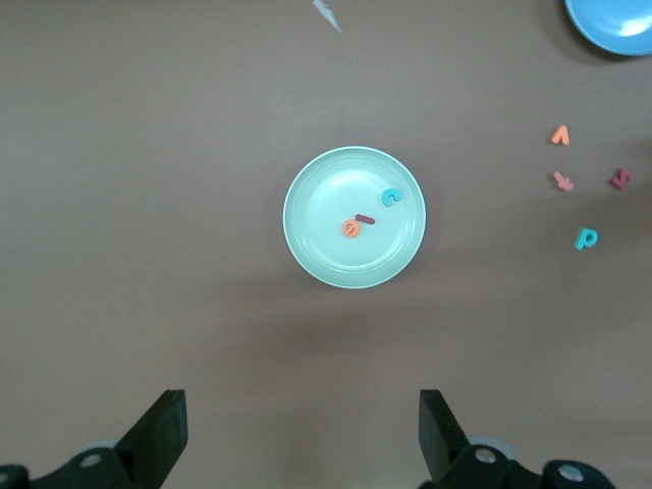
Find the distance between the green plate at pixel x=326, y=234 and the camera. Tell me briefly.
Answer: The camera is 57.0 cm from the green plate at pixel x=326, y=234.
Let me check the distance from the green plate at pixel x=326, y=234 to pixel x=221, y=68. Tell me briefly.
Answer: 27.0 cm
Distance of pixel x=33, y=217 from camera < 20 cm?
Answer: nope
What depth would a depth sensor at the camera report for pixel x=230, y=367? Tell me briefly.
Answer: Pixel x=230, y=367 sits about 60.9 cm away.
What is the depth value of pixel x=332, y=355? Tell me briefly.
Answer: 60.6 cm.
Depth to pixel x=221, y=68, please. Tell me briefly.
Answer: Pixel x=221, y=68 sits about 53.7 cm away.
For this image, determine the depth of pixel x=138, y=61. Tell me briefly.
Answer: It's 53.5 cm away.
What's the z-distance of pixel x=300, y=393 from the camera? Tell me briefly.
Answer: Somewhere near 61.6 cm.
